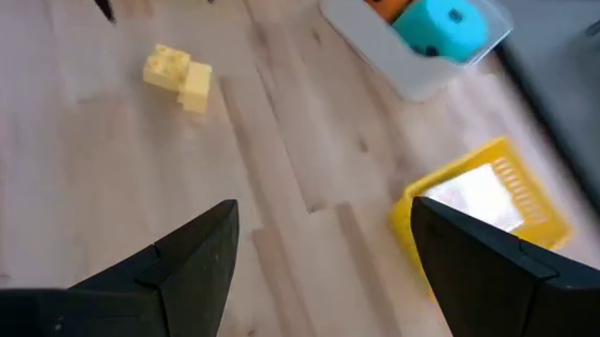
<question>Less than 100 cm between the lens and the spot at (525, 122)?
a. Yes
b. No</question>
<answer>a. Yes</answer>
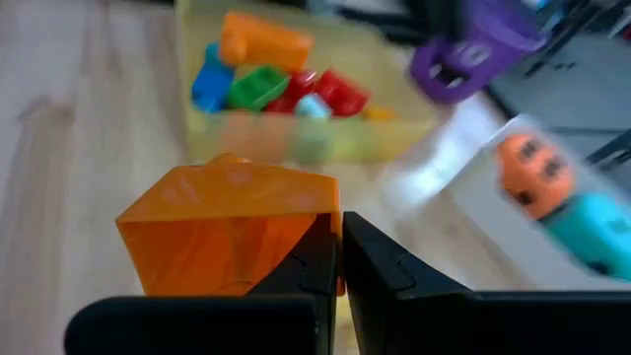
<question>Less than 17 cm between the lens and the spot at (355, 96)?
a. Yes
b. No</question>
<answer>b. No</answer>
